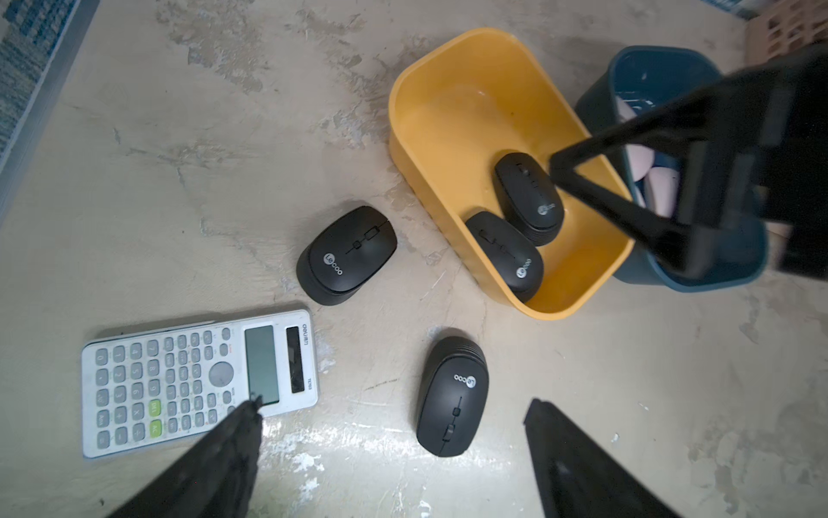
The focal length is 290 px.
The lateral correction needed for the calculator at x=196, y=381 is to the left.
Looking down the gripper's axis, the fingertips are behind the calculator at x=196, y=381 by 97 mm.
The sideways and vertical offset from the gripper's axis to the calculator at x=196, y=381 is 160 mm to the left and 98 mm down.
